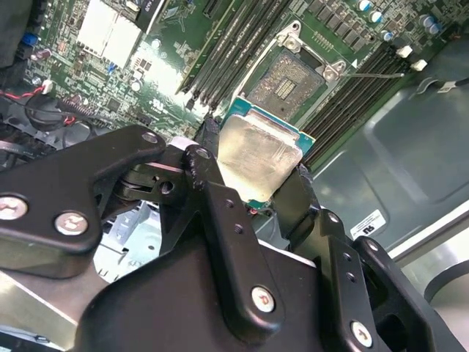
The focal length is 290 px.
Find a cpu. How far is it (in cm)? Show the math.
Location: (258, 154)
Endpoints: (219, 134), (288, 175)
Size in the image = sqrt((288 - 219)^2 + (175 - 134)^2) = 80 px
Physical size ≈ 4.2 cm
Distance = focal length * physical size / size in the image = 290 * 4.2 / 80 = 15.2 cm
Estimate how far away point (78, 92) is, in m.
0.289
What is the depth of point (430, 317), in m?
0.086
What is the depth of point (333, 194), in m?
0.290
